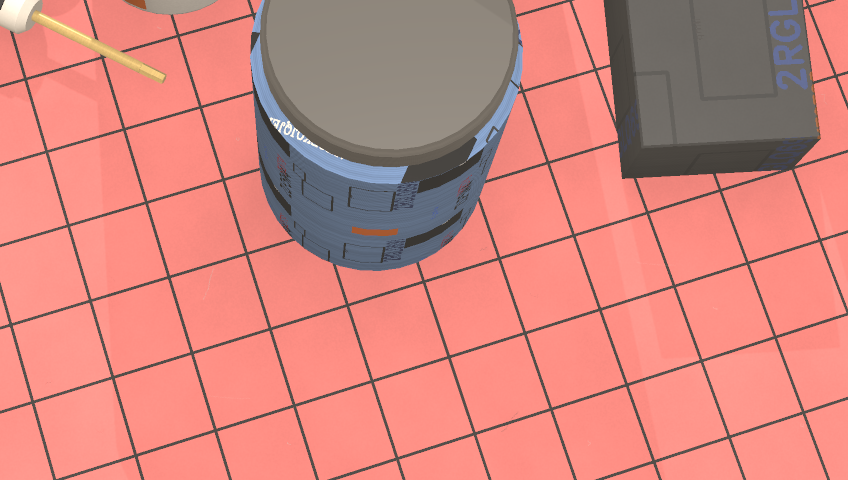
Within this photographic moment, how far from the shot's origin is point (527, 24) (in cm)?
73.1

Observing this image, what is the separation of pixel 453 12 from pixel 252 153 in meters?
0.166

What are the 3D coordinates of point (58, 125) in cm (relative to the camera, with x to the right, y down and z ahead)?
(-14.3, -4.5, 70.9)

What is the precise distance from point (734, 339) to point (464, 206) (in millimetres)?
129

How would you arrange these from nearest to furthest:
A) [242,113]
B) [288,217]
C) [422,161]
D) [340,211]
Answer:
1. [422,161]
2. [340,211]
3. [288,217]
4. [242,113]

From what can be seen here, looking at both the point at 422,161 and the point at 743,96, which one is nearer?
the point at 422,161

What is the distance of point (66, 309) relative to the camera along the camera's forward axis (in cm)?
69.2

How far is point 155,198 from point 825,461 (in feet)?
0.914

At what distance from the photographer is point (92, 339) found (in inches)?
27.15

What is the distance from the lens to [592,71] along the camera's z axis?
0.728 metres

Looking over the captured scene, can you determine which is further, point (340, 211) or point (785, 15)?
point (785, 15)

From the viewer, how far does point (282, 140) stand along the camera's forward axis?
58.1 cm

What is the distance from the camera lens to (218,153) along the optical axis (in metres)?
0.710

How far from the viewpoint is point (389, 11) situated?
567mm

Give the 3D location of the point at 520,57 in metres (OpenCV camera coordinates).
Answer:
(0.031, -0.059, 0.586)

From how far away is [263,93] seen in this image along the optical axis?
577mm

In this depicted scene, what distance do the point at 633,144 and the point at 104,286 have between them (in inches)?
8.27
